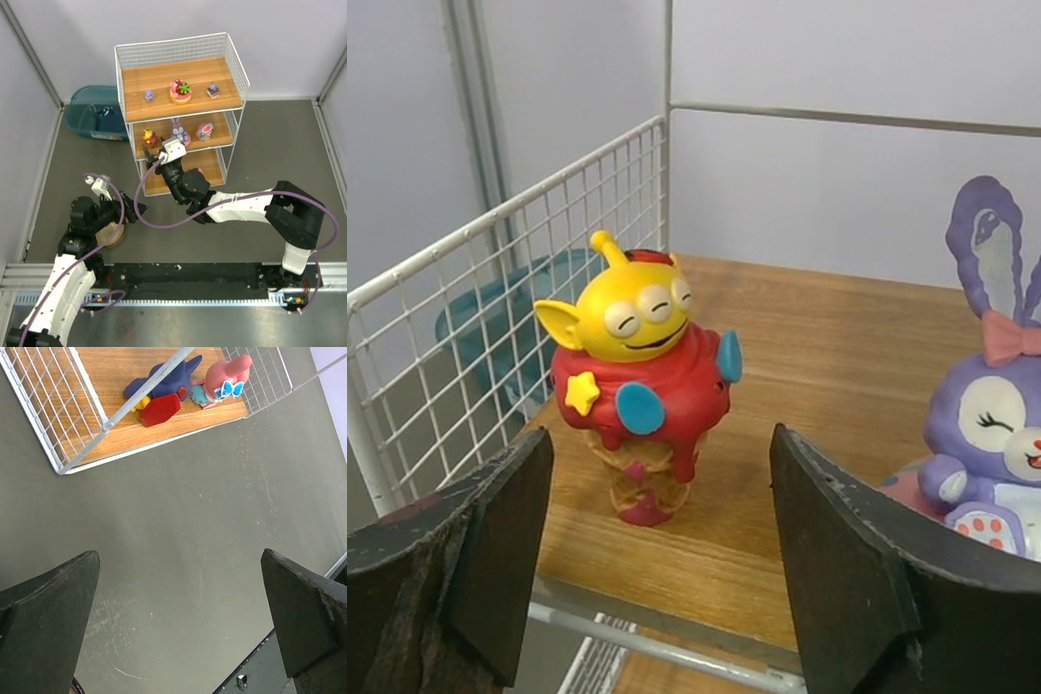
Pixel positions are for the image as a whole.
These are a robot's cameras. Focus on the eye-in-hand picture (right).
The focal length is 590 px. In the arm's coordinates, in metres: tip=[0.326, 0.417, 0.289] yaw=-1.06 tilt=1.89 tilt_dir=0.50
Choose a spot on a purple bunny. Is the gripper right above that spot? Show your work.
Purple bunny: at (1033, 418)
Going straight down, the gripper lands at: (662, 442)
Offset right in the picture: about 0.078 m
Offset up in the picture: about -0.021 m (measured parallel to the ground, though from here the point appears above the landing spot)
Picture right, in the arm's axes = (cos(yaw), sin(yaw)) = (cos(-1.06), sin(-1.06)) = (0.489, -0.872)
Picture up, in the arm's axes = (-sin(yaw), cos(yaw)) = (0.872, 0.489)
Move = offset right * picture right + offset up * picture up = 0.078 * (0.489, -0.872) + (-0.021) * (0.872, 0.489) = (0.020, -0.078) m
New position = tip + move = (0.326, 0.417) + (0.020, -0.078) = (0.346, 0.339) m
Length of the move = sqrt(0.020^2 + (-0.078)^2) = 0.081 m
Lined up (within 0.02 m)? 0.081 >= 0.02, so no
